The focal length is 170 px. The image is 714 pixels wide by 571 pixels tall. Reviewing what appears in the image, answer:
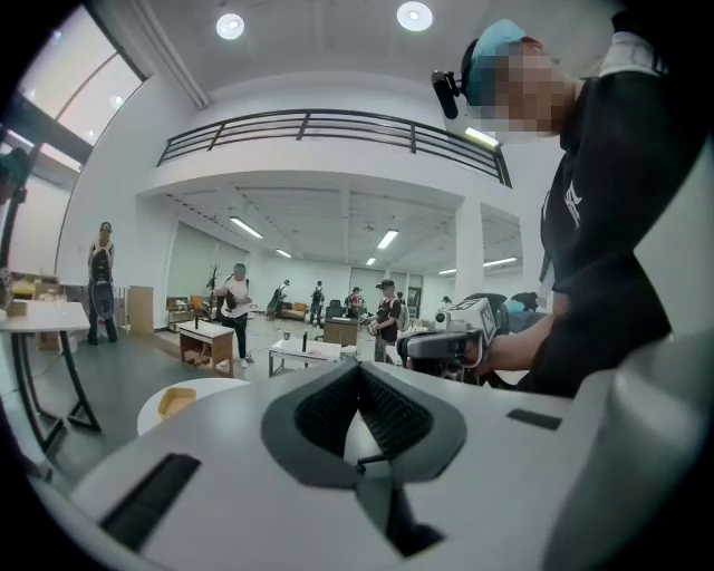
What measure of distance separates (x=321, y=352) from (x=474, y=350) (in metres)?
1.561

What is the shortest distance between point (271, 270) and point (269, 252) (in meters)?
0.592

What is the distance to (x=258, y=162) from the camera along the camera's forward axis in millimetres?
1544

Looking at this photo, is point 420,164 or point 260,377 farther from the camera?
point 260,377

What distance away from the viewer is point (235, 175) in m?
1.583

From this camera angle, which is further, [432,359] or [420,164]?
[420,164]

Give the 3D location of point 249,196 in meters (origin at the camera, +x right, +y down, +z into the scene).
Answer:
(-1.887, -1.535, 2.512)

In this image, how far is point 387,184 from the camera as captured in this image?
5.605ft

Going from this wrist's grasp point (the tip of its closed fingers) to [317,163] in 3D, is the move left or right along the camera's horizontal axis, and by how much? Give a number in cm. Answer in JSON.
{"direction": "left", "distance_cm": 42.2}

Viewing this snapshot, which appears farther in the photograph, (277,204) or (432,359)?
(277,204)

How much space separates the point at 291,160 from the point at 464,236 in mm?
2143

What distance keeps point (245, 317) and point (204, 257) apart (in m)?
3.162

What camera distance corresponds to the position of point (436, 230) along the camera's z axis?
3.162 metres

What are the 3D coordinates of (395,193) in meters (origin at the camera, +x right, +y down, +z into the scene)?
(0.564, -1.278, 2.203)

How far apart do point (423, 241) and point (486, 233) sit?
1427 millimetres

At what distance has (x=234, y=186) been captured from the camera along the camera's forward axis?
7.159 ft

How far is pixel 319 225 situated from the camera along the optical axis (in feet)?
11.848

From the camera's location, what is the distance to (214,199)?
8.228 feet

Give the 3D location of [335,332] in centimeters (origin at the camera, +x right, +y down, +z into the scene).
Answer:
(-47.9, 116.5, 382.4)

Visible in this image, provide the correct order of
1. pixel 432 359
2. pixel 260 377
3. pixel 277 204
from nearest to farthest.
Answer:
pixel 432 359 → pixel 260 377 → pixel 277 204

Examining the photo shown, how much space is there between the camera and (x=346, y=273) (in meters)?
5.204

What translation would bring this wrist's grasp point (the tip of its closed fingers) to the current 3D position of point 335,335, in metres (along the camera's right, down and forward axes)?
(-0.488, 1.165, 3.712)

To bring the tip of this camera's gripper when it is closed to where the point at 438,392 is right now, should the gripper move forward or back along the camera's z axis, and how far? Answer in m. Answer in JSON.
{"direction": "back", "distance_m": 0.051}

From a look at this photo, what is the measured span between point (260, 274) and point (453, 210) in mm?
5379

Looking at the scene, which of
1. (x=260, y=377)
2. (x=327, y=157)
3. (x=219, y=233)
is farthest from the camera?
(x=219, y=233)

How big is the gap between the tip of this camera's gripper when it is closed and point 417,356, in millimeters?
102

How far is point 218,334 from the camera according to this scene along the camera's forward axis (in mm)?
1539
